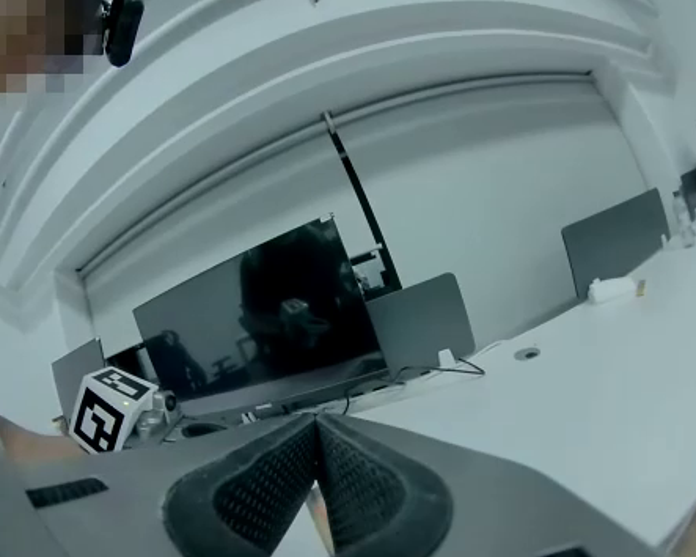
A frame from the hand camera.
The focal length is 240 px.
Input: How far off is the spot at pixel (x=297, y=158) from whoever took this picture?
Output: 97.3 centimetres
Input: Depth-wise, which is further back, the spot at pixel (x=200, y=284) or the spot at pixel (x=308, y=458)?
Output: the spot at pixel (x=200, y=284)
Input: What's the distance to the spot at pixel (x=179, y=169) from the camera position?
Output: 84.8 centimetres
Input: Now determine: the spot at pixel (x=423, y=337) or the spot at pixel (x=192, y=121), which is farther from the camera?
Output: the spot at pixel (x=192, y=121)
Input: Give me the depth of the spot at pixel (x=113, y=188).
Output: 83.8 centimetres
